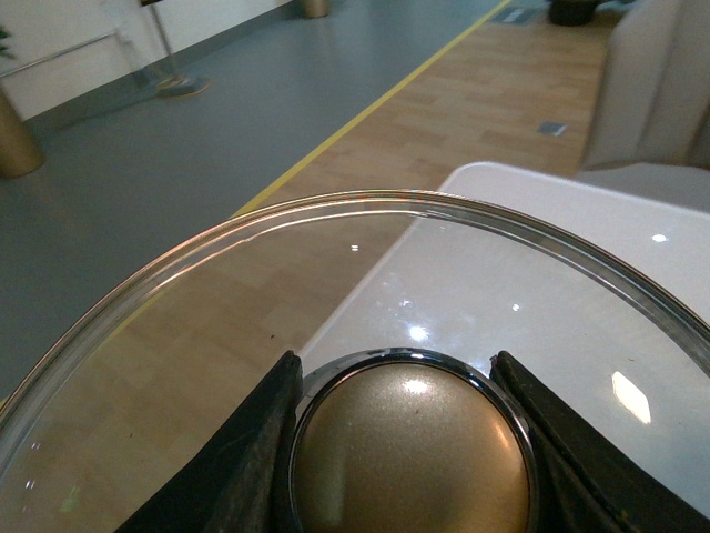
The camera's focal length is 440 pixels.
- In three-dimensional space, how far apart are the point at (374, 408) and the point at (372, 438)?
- 0.5 cm.
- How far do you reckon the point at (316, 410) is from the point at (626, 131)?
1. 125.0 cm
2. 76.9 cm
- 1
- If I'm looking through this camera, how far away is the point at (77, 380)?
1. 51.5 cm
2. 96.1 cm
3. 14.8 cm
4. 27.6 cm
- 3
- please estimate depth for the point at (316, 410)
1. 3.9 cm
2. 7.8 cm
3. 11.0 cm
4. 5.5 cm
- 2
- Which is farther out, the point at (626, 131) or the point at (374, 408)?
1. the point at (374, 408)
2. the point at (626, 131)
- 2
